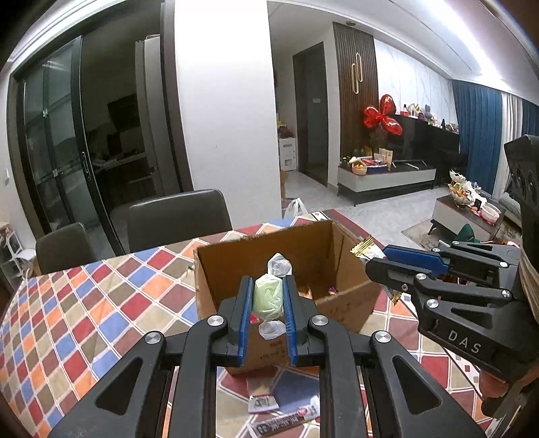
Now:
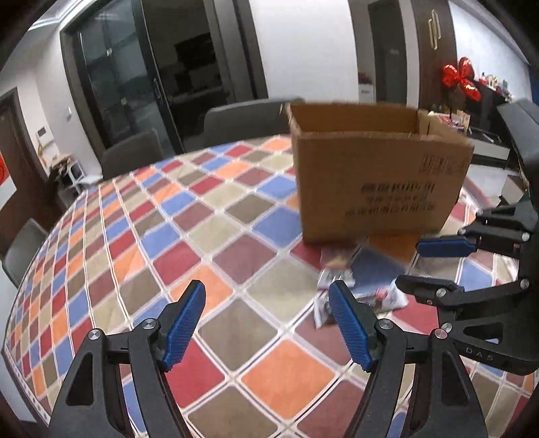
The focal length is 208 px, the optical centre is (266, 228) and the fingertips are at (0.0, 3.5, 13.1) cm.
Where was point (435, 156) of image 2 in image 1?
[340, 305]
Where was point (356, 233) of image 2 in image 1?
[275, 363]
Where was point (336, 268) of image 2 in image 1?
[261, 395]
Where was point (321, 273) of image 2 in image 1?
[249, 400]
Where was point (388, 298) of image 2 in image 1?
[308, 413]
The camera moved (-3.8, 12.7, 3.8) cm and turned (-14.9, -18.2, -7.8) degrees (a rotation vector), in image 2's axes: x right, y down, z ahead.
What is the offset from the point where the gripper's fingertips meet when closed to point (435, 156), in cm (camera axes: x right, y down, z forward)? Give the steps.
Same point in image 1: (340, 305)
Lens distortion: too large to triangulate
Estimated depth ≈ 15.8 cm
Right of the camera ≈ 18.1 cm
Down from the camera ≈ -7.8 cm
From the fingertips = (right, down, depth) − fingertips = (18.1, -7.8, 15.8) − (0.0, 3.5, 13.1) = (18.1, -11.3, 2.7) cm
Between the fingers? no
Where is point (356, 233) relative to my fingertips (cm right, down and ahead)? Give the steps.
Same point in image 1: (275, 363)
Lens distortion: too large to triangulate
Estimated depth ≈ 25.4 cm
Right of the camera ≈ 11.7 cm
Down from the camera ≈ 0.6 cm
From the fingertips = (right, down, depth) − fingertips = (11.7, 0.6, 25.4) − (0.0, 3.5, 13.1) = (11.7, -2.9, 12.3) cm
Between the fingers? no
